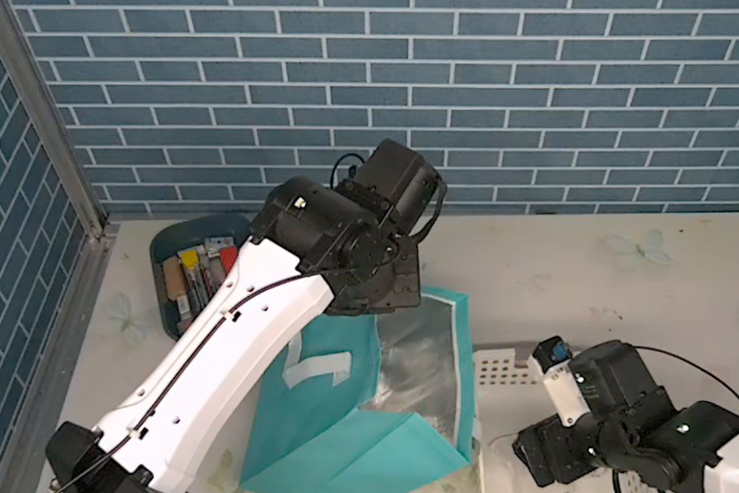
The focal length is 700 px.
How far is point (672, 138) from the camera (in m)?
1.15
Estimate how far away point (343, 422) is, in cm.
70.0
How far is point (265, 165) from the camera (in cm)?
118.7
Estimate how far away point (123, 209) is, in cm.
126.0
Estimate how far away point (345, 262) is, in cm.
51.0
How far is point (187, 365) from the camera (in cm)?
47.2
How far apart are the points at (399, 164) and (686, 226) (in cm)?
84.0
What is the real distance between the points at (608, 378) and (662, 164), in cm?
65.3
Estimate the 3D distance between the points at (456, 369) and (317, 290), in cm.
39.1
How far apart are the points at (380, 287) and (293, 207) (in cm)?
13.7
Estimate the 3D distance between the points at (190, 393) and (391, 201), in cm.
21.6
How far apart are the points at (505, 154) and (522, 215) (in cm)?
15.0
